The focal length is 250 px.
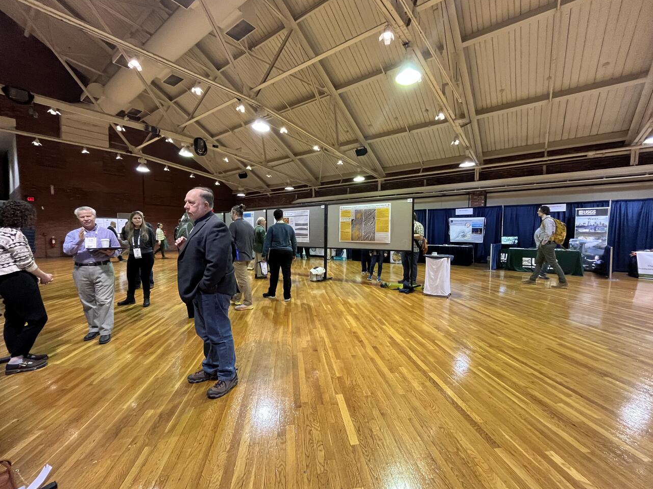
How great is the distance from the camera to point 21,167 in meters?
9.97

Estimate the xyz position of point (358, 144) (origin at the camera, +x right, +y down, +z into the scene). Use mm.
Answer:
(1301, -4075, 10234)

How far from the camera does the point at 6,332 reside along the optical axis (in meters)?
2.12

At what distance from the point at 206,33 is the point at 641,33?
29.2 feet

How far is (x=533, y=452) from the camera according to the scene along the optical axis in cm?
140

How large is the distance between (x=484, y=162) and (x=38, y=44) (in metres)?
16.6

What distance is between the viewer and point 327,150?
10.5 m

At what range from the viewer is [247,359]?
7.99 ft

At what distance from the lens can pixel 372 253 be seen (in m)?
6.92

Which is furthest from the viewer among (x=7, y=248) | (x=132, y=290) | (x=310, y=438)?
(x=132, y=290)

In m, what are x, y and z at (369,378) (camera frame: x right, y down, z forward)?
(0.37, 1.16, 2.13)

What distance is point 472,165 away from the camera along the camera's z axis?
9.52 meters

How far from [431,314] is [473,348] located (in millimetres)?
1152

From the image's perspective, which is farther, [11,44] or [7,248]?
[11,44]

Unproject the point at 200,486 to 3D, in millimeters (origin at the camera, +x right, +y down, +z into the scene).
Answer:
(-608, 1169, 1171)

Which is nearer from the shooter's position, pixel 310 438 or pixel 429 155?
pixel 310 438

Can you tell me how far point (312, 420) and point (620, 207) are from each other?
481 inches

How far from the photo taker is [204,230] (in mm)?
1796

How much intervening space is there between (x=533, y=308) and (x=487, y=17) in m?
6.12

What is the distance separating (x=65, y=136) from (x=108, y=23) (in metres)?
6.00

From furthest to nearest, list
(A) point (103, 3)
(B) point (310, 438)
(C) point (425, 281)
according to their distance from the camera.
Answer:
(A) point (103, 3) → (C) point (425, 281) → (B) point (310, 438)

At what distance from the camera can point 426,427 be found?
1574 millimetres

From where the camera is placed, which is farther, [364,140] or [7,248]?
[364,140]
